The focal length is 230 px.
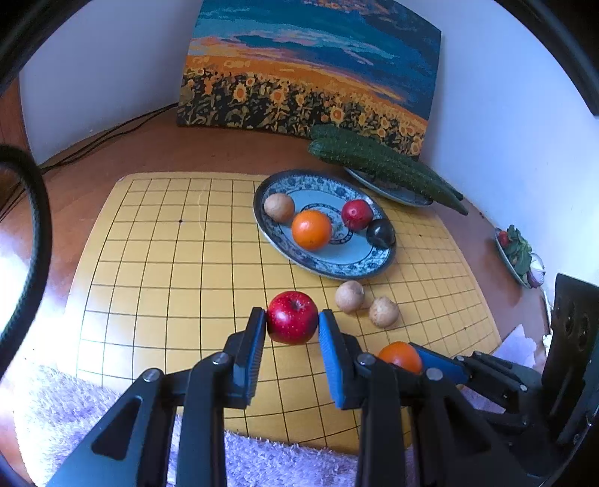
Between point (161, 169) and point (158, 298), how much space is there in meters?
0.173

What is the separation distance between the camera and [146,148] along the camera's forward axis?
257 millimetres

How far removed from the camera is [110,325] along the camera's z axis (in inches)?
4.64

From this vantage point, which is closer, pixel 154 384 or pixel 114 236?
pixel 154 384

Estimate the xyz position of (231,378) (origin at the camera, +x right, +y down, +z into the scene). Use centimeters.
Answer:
(-2.1, 4.4, 7.2)

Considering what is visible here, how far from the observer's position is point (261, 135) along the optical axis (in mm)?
340

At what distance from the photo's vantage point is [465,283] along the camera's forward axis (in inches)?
9.42

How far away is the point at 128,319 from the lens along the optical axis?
0.126 m

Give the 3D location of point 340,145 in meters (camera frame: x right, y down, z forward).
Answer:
(0.063, -0.135, 0.255)

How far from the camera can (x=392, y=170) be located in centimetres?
26.7

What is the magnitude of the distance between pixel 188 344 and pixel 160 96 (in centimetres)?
44.1

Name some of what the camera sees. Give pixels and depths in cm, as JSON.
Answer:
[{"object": "red apple", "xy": [292, 317], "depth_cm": 11.3}, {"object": "yellow grid board", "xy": [168, 270], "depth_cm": 15.7}, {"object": "brown fruit", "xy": [278, 206], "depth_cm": 19.2}]

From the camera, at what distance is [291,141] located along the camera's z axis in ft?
1.146

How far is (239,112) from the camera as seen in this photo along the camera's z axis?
0.320 m

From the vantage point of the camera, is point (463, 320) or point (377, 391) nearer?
point (377, 391)

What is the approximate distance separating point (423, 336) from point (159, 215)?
0.268 metres

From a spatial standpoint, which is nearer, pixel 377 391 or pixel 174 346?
pixel 377 391

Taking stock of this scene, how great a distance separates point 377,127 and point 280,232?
13.26 inches
